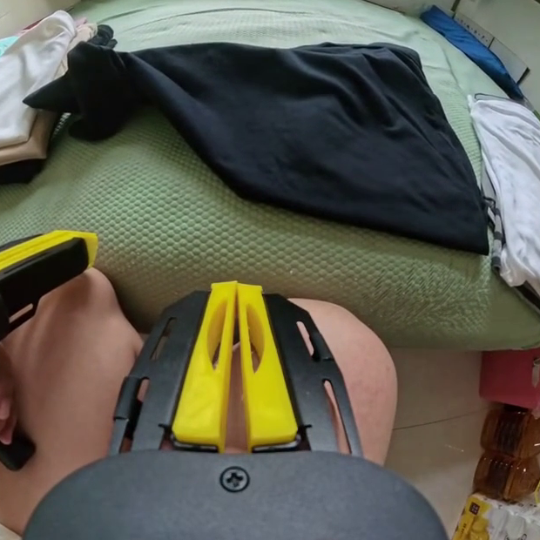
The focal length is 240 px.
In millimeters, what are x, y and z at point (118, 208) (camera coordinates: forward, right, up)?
(195, -138, 60)

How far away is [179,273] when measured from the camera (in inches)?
7.72

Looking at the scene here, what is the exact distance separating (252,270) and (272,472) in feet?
0.531

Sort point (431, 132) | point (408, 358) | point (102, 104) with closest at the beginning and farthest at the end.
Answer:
point (102, 104), point (431, 132), point (408, 358)

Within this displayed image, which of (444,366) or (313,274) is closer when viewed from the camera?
(313,274)

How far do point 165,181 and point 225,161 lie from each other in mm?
58

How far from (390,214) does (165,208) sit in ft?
0.647

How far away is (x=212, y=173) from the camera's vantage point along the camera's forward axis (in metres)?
0.206

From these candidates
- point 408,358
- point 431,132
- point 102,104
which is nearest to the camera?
point 102,104

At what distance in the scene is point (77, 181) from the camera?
0.674ft

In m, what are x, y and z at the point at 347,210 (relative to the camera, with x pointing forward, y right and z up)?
(0.199, 0.066, 0.051)

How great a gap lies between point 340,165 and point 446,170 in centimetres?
13.9

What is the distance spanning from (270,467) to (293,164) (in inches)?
8.26

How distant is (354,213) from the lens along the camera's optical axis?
0.653 ft

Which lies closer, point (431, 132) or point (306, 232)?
point (306, 232)

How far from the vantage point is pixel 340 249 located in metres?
0.201

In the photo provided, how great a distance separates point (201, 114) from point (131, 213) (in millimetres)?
120

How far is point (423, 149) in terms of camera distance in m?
0.232

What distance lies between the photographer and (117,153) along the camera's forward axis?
21.4 cm

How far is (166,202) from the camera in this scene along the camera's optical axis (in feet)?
0.651

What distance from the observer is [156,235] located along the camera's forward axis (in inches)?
7.62

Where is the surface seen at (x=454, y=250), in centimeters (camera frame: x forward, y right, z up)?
(21.1, 18.8, 2.4)
